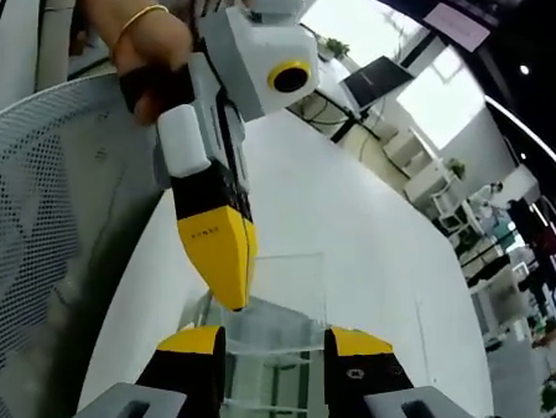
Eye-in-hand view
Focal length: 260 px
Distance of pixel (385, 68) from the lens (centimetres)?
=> roughly 82.4 centimetres
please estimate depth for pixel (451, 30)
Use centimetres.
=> roughly 52.5 centimetres
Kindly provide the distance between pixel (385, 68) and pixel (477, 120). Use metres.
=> roughly 5.246 metres
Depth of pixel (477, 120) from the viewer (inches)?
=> roughly 163.2 inches
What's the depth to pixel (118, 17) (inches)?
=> roughly 5.0 inches
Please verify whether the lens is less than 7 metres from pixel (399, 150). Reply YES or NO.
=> YES
